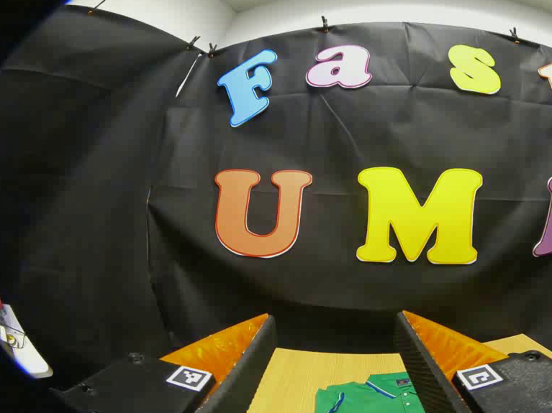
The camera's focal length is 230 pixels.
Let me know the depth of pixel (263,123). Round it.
70cm
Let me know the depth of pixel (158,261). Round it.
76cm
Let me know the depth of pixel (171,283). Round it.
74cm
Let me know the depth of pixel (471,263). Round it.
44cm
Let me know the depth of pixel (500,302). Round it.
38cm
